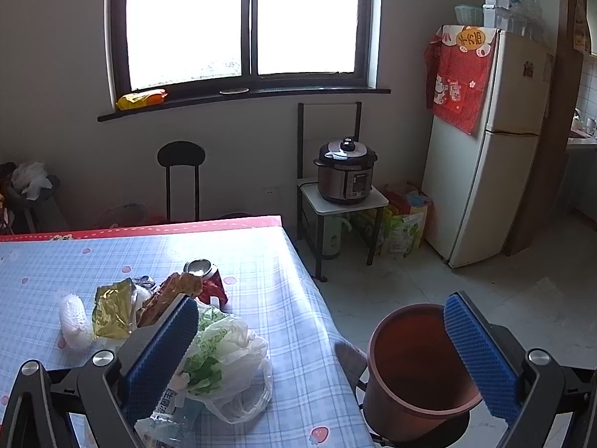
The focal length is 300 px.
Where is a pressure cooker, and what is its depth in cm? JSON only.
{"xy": [346, 163], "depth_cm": 134.2}
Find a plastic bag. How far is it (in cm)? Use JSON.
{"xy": [223, 370], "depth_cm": 36.5}
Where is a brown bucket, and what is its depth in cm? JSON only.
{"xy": [420, 385], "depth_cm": 61.0}
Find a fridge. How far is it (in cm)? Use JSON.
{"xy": [474, 176], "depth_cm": 140.0}
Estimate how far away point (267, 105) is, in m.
1.469
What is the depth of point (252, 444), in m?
0.319
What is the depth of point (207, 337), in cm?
36.7
